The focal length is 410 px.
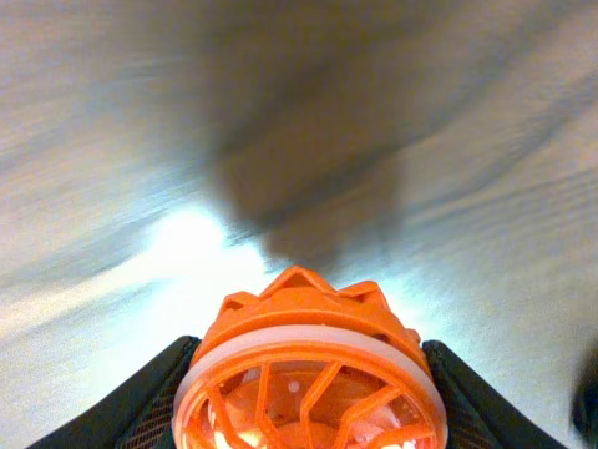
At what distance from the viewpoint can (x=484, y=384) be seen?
6.7 cm

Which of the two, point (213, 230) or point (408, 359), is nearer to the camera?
point (408, 359)

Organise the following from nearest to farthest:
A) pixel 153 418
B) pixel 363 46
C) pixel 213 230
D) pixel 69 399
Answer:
pixel 153 418 → pixel 363 46 → pixel 213 230 → pixel 69 399

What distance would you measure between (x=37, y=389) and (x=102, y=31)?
133 mm

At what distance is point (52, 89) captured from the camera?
0.11 meters

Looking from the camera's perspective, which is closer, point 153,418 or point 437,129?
point 153,418

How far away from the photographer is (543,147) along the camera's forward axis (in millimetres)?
109

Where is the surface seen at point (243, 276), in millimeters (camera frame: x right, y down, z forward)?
(-18, 16, 130)

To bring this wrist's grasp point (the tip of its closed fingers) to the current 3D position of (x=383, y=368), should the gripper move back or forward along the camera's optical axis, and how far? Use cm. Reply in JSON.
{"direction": "back", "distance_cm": 2.5}

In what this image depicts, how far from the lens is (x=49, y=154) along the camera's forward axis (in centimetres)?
11.6

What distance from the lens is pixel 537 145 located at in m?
0.11

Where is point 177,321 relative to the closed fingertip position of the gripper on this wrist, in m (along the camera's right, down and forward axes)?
(-0.043, -0.002, 0.043)

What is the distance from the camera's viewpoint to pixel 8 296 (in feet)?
0.45

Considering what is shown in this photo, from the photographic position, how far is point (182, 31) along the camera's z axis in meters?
0.10

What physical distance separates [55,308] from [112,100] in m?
0.08

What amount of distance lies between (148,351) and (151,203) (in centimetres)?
5.7

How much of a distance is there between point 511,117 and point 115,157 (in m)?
0.11

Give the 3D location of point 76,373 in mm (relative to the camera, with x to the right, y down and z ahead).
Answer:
(-82, 55, 150)

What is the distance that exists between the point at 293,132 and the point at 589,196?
0.09 meters

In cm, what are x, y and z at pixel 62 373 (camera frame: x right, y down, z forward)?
(-8.7, 5.5, 15.1)

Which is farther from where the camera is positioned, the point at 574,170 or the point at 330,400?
the point at 574,170

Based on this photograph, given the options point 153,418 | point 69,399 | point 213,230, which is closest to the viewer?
point 153,418

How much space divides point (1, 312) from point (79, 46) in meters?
0.10

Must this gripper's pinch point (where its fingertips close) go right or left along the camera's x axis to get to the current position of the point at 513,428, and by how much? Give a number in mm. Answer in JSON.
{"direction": "right", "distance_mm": 29}

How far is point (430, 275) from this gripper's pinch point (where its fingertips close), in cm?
5.4

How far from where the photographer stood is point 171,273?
0.13m

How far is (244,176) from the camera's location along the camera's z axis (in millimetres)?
116
